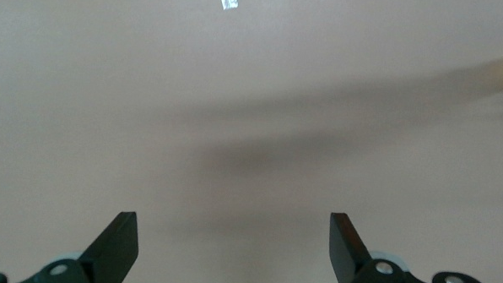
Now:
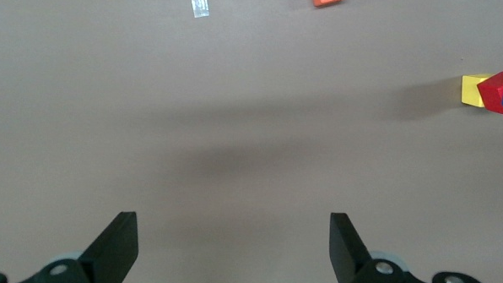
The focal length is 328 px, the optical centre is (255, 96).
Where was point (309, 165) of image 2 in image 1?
[346, 155]
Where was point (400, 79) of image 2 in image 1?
[442, 63]
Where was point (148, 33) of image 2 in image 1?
[179, 27]
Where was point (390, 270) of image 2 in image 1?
on the gripper
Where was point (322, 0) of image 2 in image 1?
out of view
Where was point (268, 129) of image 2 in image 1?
[303, 120]
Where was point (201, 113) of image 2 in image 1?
[234, 106]
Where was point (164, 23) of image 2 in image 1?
[194, 16]
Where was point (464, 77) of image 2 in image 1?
out of view
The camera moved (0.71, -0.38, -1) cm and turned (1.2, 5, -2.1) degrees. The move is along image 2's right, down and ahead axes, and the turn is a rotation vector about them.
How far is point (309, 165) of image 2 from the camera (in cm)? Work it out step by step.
In image 1: (346, 155)
Lens distortion: small
Corrected for the turn = (346, 155) rotated by (-1.2, -5, 2.1) degrees = (314, 164)
Shift in x = 314 - 309 = 5 px, too small to triangulate
Depth ≈ 59.3 cm
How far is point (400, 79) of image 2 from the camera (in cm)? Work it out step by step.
In image 1: (442, 63)
Lens distortion: small
Corrected for the turn = (442, 63) rotated by (-1.2, -5, 2.1) degrees = (406, 77)
Shift in x = 406 - 400 = 6 px, too small to triangulate
Depth ≈ 57.7 cm
